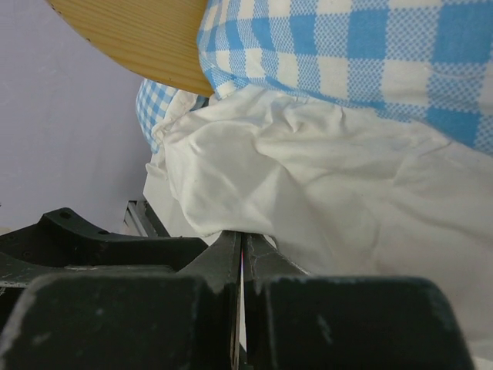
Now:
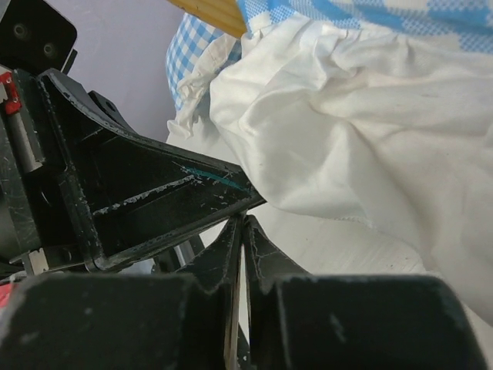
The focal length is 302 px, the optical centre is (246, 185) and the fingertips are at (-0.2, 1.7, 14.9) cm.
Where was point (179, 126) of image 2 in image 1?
[157, 168]
